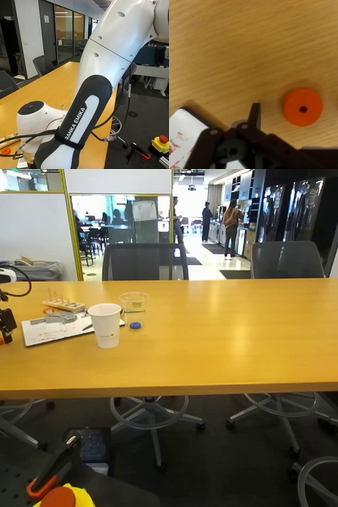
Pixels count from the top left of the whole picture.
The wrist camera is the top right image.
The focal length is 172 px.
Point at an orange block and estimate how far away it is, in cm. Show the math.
Position in the image: (303, 118)
Edge pixels: (282, 107), (322, 107)
Span in the image = 322 - 282 = 40 px
Actual span ≈ 3.7 cm
Distance = focal length * actual span / span in the image = 172 * 3.7 / 40 = 15.9 cm
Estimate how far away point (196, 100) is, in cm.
16.1
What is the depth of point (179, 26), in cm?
13.9
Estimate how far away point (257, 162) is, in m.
0.097
